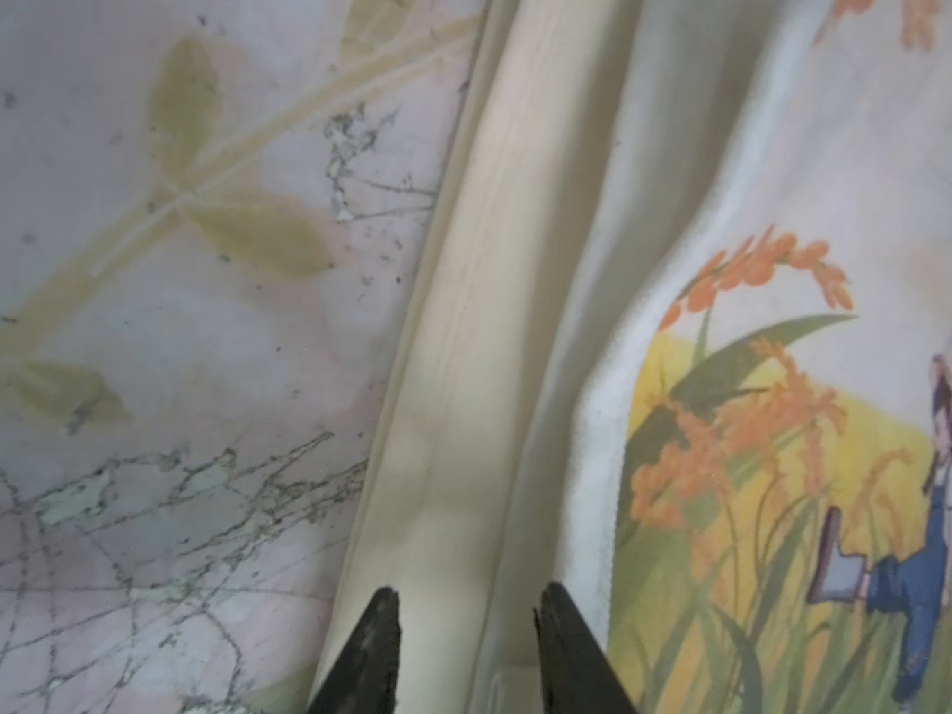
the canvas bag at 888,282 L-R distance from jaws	5.1 in to the right
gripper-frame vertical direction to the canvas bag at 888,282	up
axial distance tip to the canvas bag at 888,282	3.0 in
